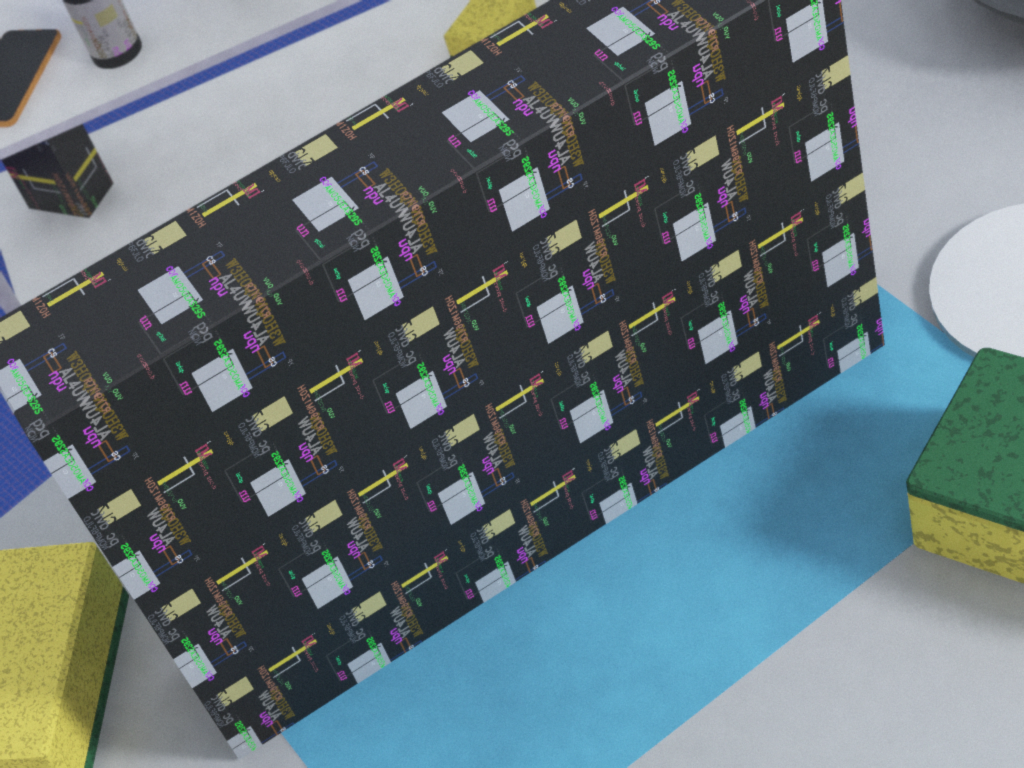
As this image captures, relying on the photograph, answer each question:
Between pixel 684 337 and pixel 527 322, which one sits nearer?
pixel 527 322

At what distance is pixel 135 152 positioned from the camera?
7.952ft

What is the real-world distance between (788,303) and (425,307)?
0.16 meters

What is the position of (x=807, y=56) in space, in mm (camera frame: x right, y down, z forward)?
(98, -108, 659)

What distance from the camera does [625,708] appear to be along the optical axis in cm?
70.3

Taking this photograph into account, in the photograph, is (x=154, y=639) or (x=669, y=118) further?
(x=154, y=639)

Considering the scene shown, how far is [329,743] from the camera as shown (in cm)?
72.1

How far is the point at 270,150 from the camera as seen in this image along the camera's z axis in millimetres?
2370

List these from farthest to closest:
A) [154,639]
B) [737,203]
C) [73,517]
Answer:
[73,517], [154,639], [737,203]

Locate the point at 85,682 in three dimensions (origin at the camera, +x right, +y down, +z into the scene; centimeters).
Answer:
(-15.8, 11.1, 73.8)

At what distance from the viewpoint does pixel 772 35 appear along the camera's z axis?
25.36 inches

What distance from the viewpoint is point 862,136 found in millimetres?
858

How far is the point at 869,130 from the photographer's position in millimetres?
860

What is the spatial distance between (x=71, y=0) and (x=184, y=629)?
1517 mm

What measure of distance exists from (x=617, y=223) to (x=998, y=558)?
0.18 m

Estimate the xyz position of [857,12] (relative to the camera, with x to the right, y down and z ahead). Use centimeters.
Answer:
(15.8, -17.0, 91.0)

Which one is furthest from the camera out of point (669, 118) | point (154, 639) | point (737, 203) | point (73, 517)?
point (73, 517)

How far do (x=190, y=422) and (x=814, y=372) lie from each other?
0.871 feet

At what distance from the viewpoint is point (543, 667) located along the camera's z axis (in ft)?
2.37

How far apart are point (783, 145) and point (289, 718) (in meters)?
0.27

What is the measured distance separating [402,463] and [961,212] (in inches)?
11.07

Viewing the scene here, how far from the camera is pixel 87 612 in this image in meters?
0.75
